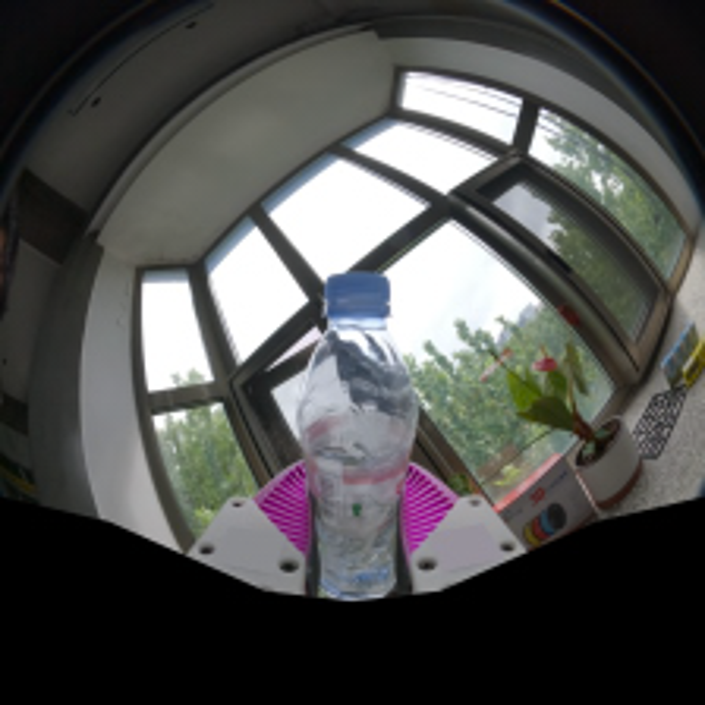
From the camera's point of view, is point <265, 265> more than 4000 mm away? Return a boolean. False
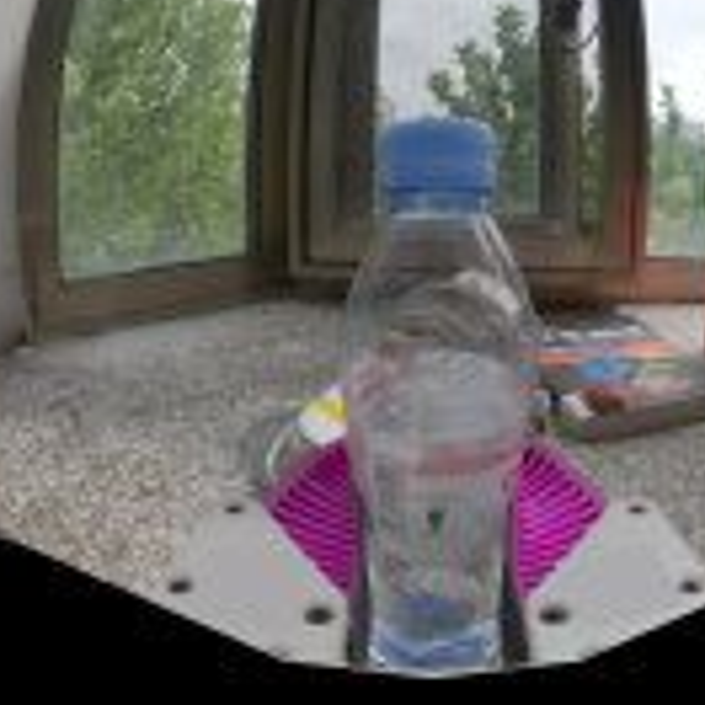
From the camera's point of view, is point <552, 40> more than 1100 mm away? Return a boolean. False
